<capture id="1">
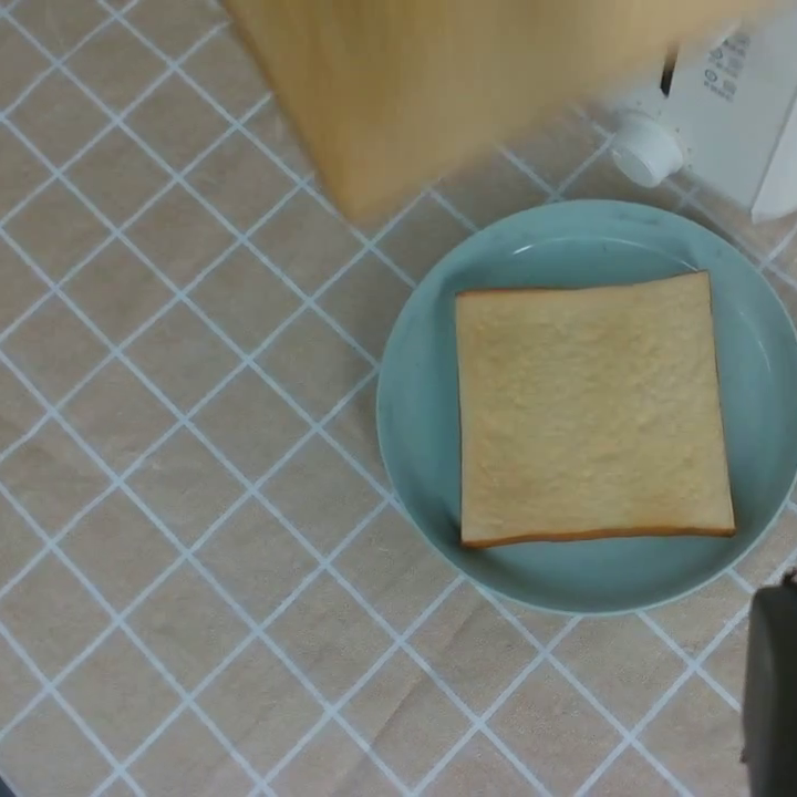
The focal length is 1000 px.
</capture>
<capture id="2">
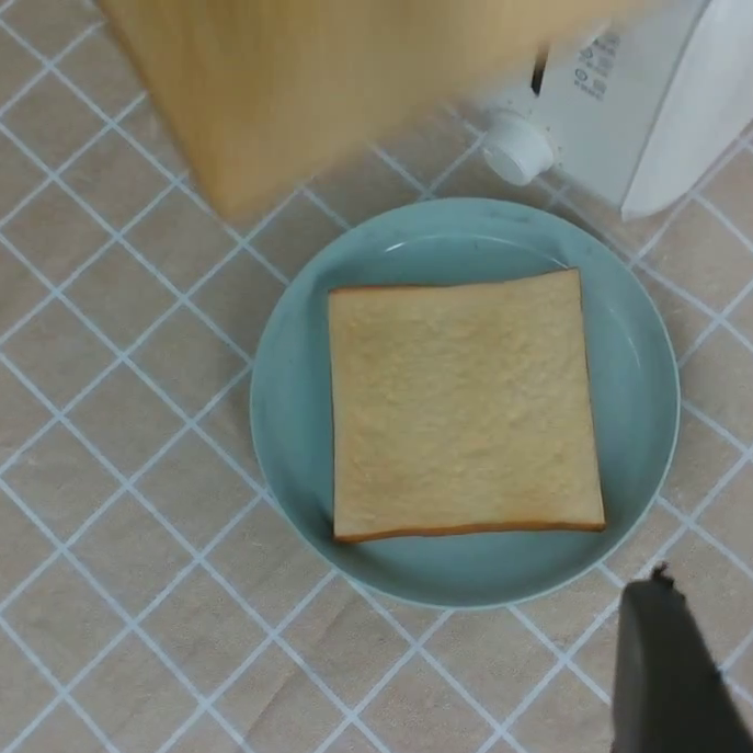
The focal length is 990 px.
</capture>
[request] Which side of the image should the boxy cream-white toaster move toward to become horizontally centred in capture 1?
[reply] left
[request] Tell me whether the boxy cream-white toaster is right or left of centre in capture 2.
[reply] right
